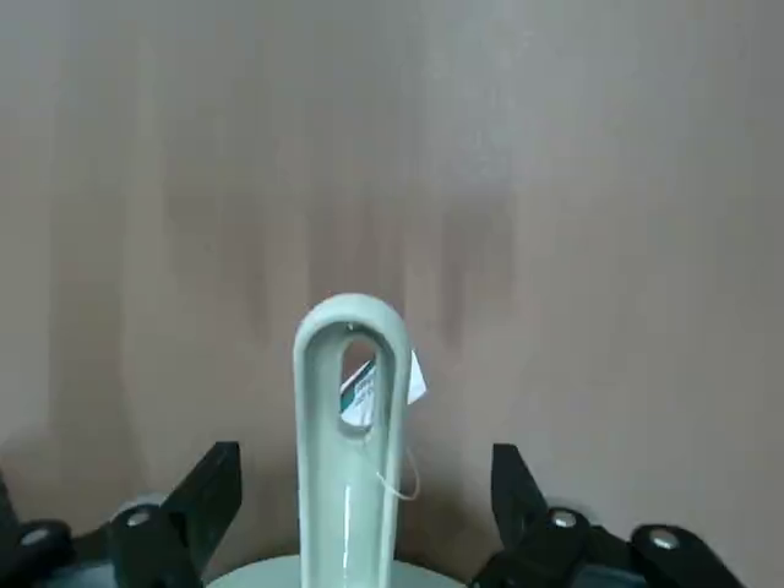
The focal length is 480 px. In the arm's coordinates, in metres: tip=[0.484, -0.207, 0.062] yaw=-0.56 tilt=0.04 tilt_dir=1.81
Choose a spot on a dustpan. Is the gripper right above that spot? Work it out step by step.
Dustpan: at (347, 467)
Where the gripper would land: (368, 454)
Error right in the picture: about -0.007 m
Error up in the picture: about -0.003 m
Picture right, in the arm's axes = (cos(yaw), sin(yaw)) = (cos(-0.56), sin(-0.56)) = (0.847, -0.531)
Picture up, in the arm's axes = (-sin(yaw), cos(yaw)) = (0.531, 0.847)
Move = error right * picture right + error up * picture up = -0.007 * (0.847, -0.531) + (-0.003) * (0.531, 0.847) = (-0.008, 0.001) m
Goal = tip + move = (0.484, -0.207) + (-0.008, 0.001) = (0.476, -0.206) m
Distance to move = sqrt((-0.008)^2 + 0.001^2) = 0.008 m
Lined up (within 0.02 m)? 0.008 < 0.02, so yes
